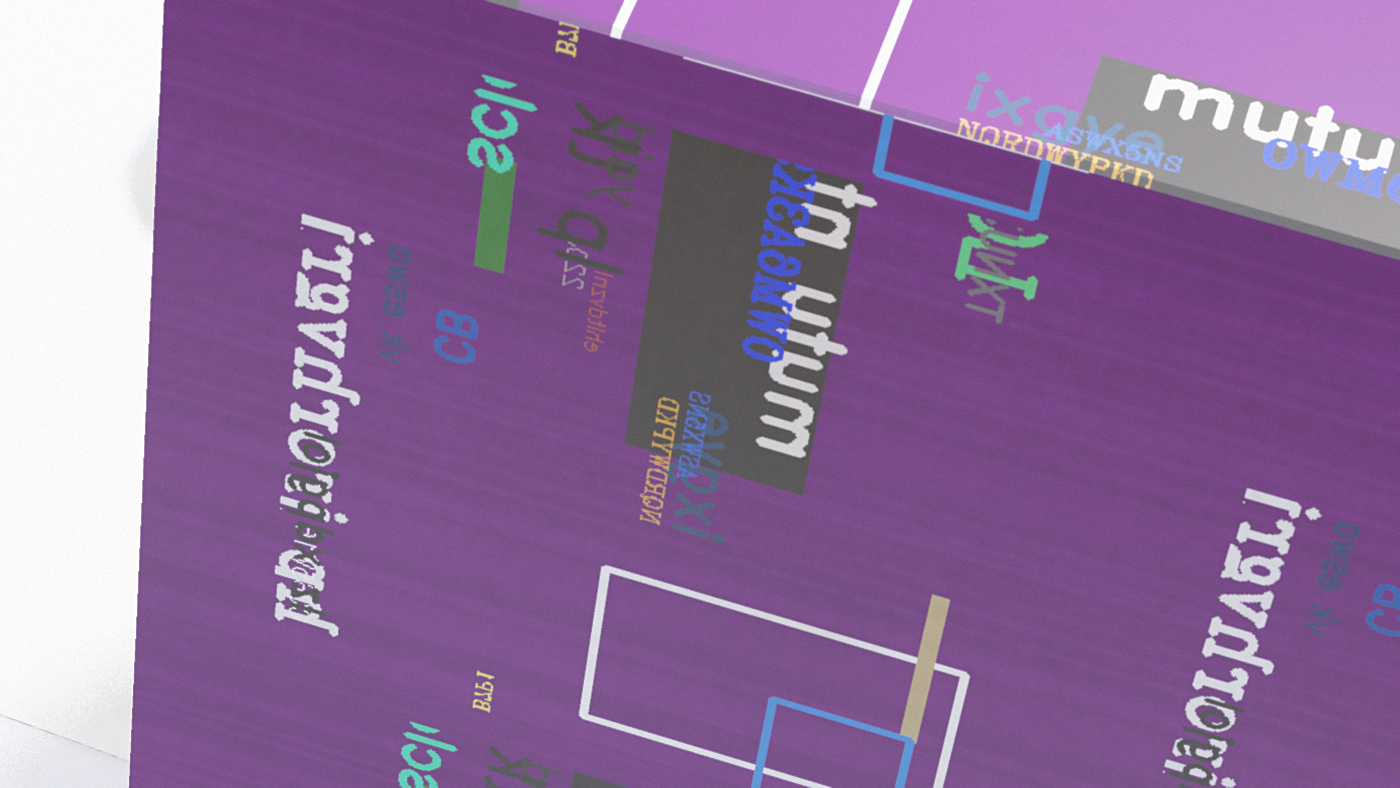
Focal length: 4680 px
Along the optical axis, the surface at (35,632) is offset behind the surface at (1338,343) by 32.8 centimetres.
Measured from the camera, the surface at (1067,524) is 55.6 centimetres away.
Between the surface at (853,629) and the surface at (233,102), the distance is 10.2 centimetres.
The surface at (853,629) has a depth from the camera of 58.0 centimetres.
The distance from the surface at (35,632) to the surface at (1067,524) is 34.0 centimetres.
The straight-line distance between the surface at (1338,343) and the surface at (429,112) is 10.7 centimetres.
